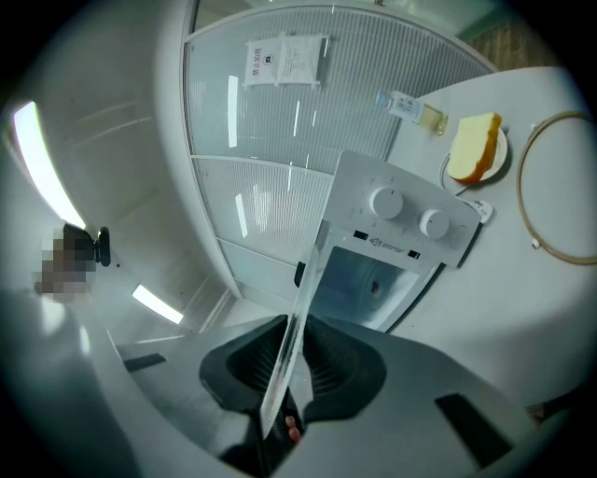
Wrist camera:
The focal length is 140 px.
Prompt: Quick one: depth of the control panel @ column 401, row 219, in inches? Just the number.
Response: 6.3

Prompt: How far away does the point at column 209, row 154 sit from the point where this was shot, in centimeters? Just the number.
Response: 97.7

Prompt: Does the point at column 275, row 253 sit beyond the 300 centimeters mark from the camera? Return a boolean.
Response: False

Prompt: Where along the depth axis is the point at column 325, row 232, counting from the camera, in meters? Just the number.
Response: 0.227

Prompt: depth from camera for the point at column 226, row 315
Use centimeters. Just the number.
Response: 297.8

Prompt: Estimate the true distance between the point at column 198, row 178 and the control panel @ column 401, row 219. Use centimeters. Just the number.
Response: 168.7

